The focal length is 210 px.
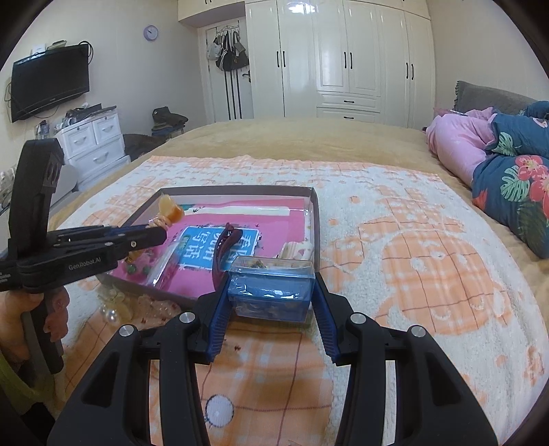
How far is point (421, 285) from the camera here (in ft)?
0.667

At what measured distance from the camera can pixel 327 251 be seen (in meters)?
0.268

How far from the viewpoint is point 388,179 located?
45.4cm

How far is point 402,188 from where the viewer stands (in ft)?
1.353

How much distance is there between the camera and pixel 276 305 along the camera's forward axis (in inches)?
3.84

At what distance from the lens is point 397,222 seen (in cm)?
30.7

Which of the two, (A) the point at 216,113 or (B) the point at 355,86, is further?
(A) the point at 216,113

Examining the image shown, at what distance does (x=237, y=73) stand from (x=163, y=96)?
1196mm

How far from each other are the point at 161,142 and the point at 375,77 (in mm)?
2430

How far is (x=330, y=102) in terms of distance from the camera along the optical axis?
7.044 ft

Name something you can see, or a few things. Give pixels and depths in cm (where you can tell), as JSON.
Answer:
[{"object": "orange-and-white towel", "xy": [411, 257], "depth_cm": 24.2}, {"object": "small clear case", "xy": [273, 288]}, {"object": "dark red clip", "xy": [221, 254], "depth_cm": 25.3}, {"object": "tan clip", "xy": [170, 209], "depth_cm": 19.2}]

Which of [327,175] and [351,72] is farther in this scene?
[351,72]

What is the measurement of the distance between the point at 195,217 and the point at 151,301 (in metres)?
0.201

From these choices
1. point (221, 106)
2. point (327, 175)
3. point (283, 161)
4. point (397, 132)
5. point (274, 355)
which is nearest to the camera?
point (274, 355)

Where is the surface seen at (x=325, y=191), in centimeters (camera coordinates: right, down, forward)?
(10.3, -6.6, 39.7)

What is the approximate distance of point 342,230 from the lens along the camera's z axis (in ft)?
0.988

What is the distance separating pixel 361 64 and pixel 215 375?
110.60 inches

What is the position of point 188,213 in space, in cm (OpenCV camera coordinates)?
(-15.4, -2.3, 36.7)
